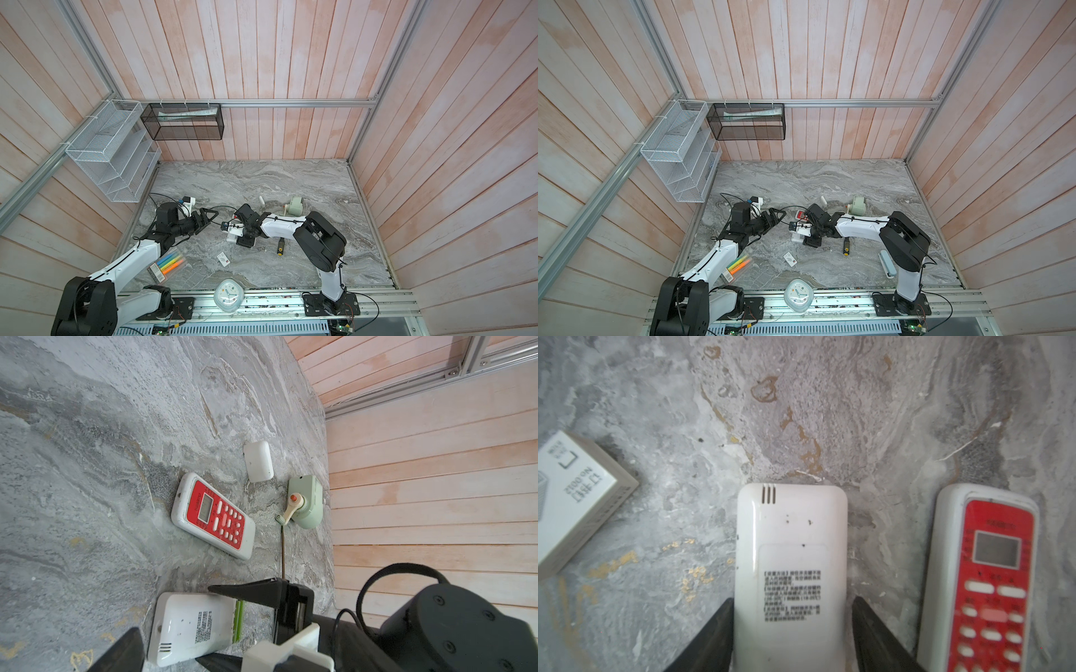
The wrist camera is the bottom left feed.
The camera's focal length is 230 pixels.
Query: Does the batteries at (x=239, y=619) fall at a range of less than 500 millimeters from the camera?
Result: Yes.
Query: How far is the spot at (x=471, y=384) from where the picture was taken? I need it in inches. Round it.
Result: 29 inches.
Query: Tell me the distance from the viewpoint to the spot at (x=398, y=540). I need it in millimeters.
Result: 756 millimeters.
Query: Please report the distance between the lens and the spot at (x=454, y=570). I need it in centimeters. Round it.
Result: 69 centimeters.
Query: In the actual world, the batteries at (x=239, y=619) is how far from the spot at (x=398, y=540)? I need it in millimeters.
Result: 643 millimeters.
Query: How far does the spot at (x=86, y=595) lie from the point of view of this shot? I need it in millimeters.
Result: 142 millimeters.
